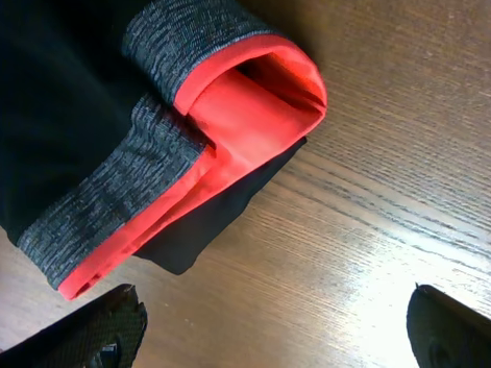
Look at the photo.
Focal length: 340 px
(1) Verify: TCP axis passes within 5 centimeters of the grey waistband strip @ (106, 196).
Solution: Nope.
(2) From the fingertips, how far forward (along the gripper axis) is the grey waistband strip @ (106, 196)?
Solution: Approximately 6.1 centimeters.
